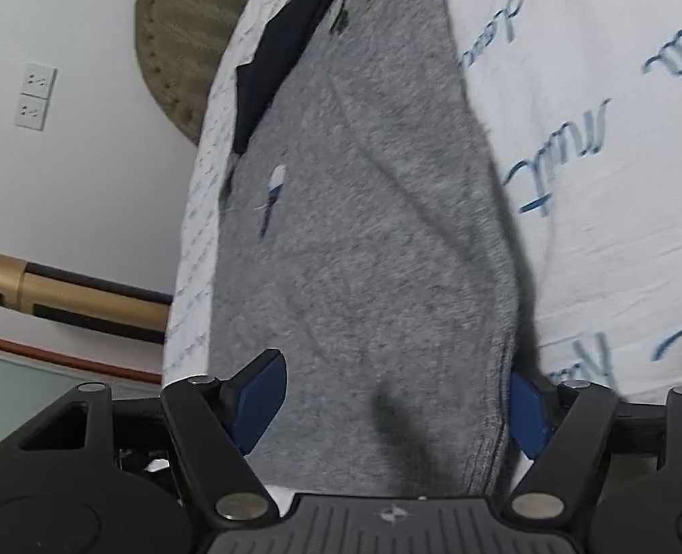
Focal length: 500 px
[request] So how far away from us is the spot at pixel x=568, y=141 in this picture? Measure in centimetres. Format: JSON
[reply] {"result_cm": 14.5}
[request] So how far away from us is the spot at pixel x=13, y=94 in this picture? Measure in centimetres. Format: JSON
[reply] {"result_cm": 111.6}
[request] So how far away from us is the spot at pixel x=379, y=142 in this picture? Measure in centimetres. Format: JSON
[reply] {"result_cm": 25.9}
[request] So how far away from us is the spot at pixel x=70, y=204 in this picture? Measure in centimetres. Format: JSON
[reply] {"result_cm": 127.3}
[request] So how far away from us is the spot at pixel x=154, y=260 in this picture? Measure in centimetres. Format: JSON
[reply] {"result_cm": 139.2}
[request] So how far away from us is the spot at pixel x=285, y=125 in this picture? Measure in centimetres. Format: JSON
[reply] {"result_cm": 44.8}
